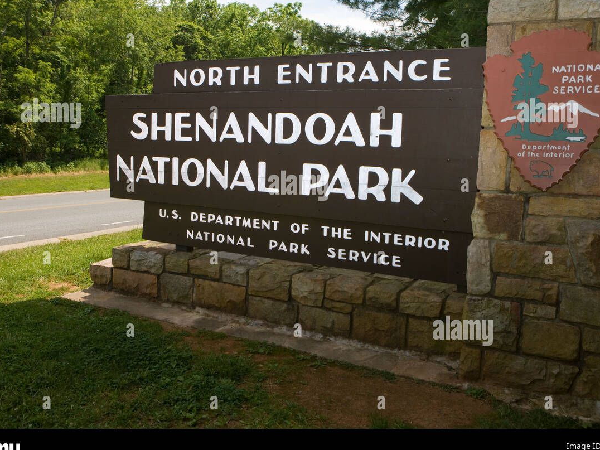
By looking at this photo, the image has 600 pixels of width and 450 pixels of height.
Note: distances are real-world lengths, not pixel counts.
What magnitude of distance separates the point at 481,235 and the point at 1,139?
87.9 feet

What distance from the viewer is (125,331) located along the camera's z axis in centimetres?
545

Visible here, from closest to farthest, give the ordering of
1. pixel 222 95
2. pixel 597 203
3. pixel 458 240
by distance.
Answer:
pixel 597 203, pixel 458 240, pixel 222 95

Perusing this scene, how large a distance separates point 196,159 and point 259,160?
80 cm

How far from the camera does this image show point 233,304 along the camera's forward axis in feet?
19.6

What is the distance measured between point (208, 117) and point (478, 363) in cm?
355

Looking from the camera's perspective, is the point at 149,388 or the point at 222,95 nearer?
the point at 149,388

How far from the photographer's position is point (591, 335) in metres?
4.00

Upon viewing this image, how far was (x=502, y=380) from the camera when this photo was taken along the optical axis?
4.33 metres

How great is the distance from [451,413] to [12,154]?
91.1 ft

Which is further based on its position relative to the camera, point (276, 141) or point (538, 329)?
point (276, 141)

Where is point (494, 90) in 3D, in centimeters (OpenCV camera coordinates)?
(145, -100, 422)

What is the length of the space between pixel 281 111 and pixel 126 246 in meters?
2.65

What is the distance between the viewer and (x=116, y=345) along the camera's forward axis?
16.6 feet

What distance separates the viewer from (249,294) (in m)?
5.87

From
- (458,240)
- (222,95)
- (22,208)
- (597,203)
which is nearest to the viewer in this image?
(597,203)

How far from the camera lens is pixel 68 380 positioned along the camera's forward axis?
4.38m

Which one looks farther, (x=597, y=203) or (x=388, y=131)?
(x=388, y=131)

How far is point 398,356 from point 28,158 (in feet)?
89.3

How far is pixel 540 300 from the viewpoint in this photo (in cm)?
418

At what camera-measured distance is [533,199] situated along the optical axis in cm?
415

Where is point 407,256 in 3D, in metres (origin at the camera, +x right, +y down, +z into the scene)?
(0.95, 0.27, 5.04)

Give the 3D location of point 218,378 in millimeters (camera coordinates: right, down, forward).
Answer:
(-637, 1200, 4484)
